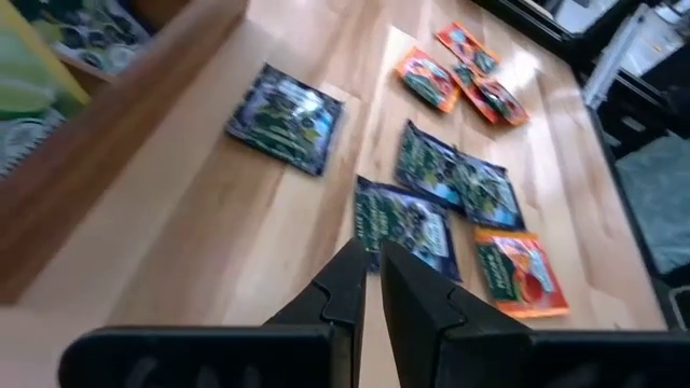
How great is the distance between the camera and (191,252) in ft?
0.548

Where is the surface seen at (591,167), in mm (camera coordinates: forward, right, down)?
(406, 286, -34)

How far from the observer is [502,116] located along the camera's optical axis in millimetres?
356

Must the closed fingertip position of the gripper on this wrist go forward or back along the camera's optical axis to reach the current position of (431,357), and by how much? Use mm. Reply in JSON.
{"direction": "back", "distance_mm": 45}

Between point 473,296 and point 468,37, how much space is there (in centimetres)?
44.3

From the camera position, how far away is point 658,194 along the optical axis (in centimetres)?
207.2

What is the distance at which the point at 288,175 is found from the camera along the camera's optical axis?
215 millimetres

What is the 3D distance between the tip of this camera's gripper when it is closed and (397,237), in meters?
0.115

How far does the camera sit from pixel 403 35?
1.225 ft

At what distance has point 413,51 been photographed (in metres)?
0.360

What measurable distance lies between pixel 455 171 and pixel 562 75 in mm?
381

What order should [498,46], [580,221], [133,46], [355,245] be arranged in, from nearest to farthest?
1. [355,245]
2. [133,46]
3. [580,221]
4. [498,46]

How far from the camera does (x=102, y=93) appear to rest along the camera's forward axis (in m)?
0.139

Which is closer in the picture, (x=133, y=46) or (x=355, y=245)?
(x=355, y=245)

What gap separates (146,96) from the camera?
0.175m

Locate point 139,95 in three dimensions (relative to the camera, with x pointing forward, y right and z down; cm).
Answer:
(16.7, -10.1, -4.9)

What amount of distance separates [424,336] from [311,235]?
0.449 feet

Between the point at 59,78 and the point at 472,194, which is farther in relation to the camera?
the point at 472,194

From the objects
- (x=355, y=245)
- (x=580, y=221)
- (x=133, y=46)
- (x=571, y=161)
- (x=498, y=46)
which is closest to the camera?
(x=355, y=245)

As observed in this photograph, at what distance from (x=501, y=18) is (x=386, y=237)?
1.606 ft

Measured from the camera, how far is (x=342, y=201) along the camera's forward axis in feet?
0.730

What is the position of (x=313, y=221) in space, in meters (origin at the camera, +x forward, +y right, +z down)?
(0.206, -0.020, 0.014)

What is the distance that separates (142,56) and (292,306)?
0.478 feet

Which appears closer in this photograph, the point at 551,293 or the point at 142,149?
the point at 142,149

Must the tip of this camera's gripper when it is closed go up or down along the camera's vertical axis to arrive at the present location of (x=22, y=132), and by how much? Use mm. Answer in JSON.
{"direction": "up", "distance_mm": 42}

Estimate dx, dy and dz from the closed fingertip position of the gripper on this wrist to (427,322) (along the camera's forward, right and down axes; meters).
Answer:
(-0.043, 0.005, 0.005)

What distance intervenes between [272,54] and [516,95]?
0.998 feet
